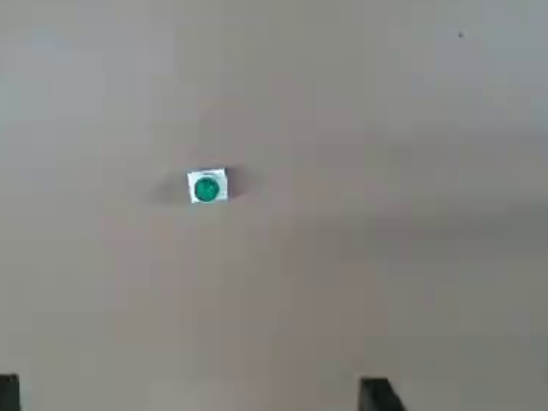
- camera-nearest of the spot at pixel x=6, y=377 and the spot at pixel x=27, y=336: The spot at pixel x=6, y=377
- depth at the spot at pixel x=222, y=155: 61.0 cm
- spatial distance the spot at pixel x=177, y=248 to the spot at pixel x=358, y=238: 19.6 cm
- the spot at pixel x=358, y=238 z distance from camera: 63.4 cm
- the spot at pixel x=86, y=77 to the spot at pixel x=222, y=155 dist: 16.3 cm
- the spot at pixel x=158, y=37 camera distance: 58.6 cm
